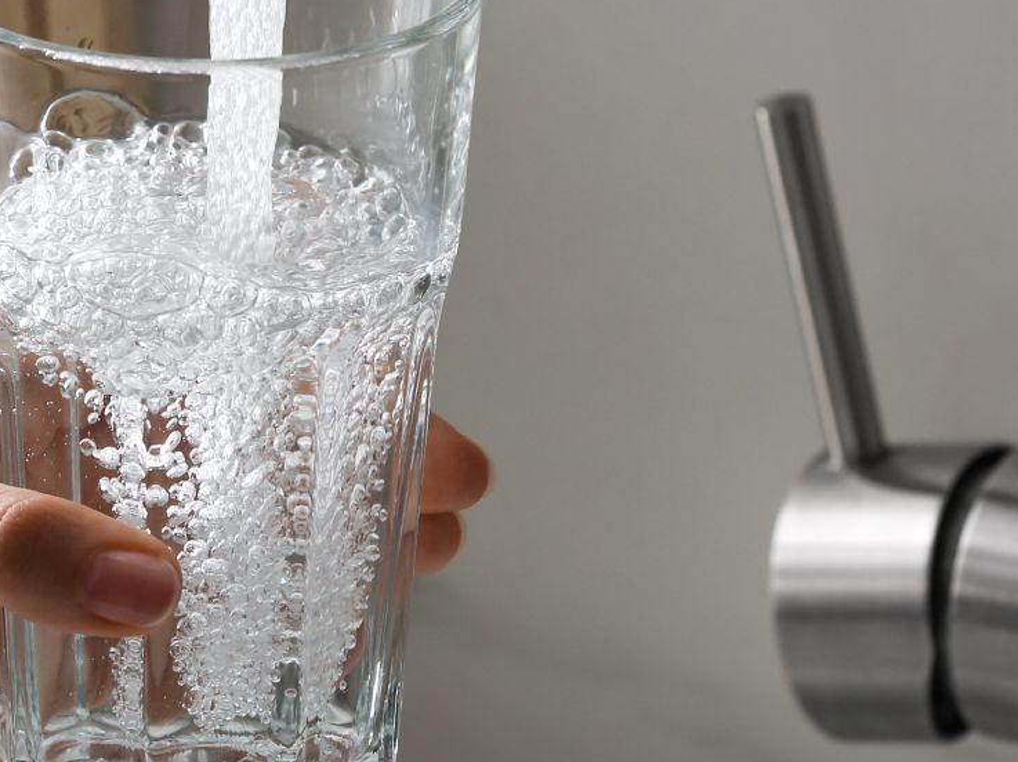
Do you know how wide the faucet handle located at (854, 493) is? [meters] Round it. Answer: I'd estimate 0.04m.
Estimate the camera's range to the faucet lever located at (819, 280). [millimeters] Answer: Roughly 654mm.
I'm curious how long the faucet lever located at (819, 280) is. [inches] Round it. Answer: 3in or so.
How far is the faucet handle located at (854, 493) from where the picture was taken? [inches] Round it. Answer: 26in, roughly.
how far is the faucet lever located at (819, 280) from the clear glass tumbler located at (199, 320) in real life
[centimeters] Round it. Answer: Somewhere around 17cm.
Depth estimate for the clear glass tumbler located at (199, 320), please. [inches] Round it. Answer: Close to 21in.
